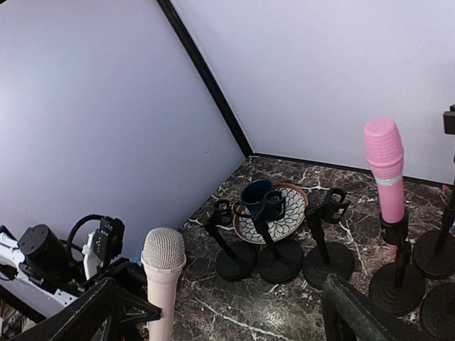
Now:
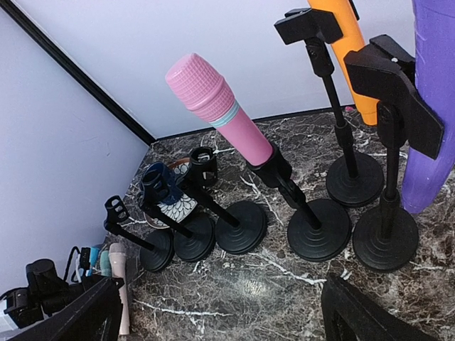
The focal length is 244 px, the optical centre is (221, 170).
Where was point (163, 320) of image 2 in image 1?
[222, 326]
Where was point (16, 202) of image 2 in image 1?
[105, 166]
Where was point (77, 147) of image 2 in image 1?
[180, 135]
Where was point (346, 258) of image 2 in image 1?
[411, 320]
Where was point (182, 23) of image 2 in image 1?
[330, 60]
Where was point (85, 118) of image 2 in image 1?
[197, 110]
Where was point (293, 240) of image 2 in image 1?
[374, 291]
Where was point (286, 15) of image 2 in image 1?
[451, 108]
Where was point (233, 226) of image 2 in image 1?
[324, 263]
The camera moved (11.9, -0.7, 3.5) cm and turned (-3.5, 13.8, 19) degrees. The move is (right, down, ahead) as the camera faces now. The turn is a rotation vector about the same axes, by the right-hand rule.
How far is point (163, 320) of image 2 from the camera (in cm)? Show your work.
Same point in image 1: (222, 326)
Lens distortion: too large to triangulate
Estimated depth: about 43.8 cm
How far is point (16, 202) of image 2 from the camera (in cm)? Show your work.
Same point in image 1: (105, 166)
Lens distortion: too large to triangulate
Estimated depth: about 54.3 cm
